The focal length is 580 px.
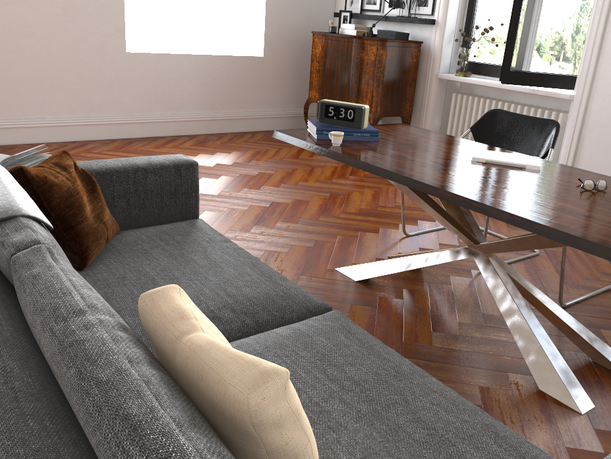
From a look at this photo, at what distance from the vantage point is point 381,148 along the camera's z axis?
298 centimetres

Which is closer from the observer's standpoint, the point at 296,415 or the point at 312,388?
the point at 296,415

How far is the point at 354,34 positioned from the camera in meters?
6.41

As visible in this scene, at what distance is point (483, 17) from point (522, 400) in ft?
15.4

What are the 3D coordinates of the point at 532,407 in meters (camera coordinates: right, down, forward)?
(0.88, 0.69, 2.25)

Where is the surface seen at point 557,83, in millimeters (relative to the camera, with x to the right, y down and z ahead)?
(2217, -1285, 5117)

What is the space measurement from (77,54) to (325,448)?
5376 millimetres

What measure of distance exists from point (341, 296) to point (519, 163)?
1101mm

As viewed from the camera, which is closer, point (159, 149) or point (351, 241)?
point (351, 241)

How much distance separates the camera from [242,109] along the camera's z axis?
6.98 meters

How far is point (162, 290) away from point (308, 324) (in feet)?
2.79

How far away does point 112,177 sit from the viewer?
2.66 metres

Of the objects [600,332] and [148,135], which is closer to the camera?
[600,332]

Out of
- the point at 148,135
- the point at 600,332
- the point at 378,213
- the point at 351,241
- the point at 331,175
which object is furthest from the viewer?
the point at 148,135

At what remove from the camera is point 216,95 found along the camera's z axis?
6730 millimetres

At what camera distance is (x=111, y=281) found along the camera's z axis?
2173 mm

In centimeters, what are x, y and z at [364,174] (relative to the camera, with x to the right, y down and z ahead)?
(56, -52, 553)

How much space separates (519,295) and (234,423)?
6.55ft

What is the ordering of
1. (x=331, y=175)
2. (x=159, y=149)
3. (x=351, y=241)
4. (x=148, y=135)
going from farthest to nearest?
(x=148, y=135) → (x=159, y=149) → (x=331, y=175) → (x=351, y=241)

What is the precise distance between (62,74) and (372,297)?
421 cm

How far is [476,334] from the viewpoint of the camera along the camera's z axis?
2758mm

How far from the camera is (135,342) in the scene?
3.66 ft

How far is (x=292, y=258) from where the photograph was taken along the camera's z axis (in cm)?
348
